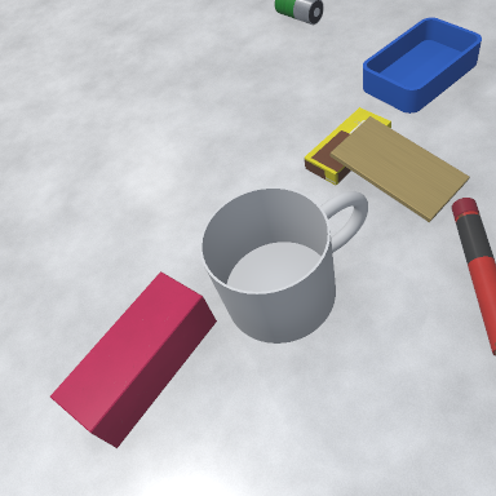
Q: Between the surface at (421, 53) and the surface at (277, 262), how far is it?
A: 26.9 cm
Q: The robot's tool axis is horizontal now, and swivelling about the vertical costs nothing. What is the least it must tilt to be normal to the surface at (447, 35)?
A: 0°
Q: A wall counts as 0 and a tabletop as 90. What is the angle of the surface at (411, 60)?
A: 89°
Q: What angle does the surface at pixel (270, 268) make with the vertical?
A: 90°
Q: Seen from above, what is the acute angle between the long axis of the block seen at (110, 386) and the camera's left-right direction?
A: 53°
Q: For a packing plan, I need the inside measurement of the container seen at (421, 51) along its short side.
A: 5.7 cm
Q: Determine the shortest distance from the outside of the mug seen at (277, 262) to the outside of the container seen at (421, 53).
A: 13.8 cm
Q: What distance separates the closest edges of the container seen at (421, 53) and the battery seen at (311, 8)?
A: 11.1 cm
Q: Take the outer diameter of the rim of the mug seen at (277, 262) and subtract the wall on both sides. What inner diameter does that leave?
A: 7.7 cm
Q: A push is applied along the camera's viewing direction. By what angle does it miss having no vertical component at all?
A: 53°
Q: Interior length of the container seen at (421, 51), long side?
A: 9.0 cm
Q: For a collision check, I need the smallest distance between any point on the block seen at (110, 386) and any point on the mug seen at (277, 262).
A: 1.0 cm
